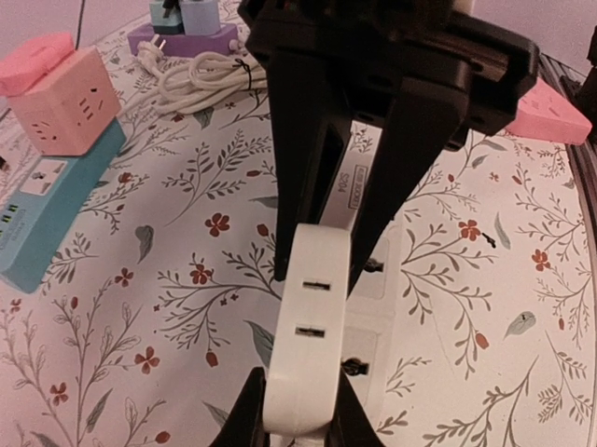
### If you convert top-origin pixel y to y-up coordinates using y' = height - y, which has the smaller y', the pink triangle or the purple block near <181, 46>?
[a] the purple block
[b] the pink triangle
b

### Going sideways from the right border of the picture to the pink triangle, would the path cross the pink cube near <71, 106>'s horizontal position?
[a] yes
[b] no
b

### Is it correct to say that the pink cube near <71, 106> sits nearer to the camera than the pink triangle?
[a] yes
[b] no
a

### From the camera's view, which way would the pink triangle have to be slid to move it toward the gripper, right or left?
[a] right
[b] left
b

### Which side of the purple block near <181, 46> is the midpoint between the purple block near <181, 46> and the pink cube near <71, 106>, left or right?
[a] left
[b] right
a

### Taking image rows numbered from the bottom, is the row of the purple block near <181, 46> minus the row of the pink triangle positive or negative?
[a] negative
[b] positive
b

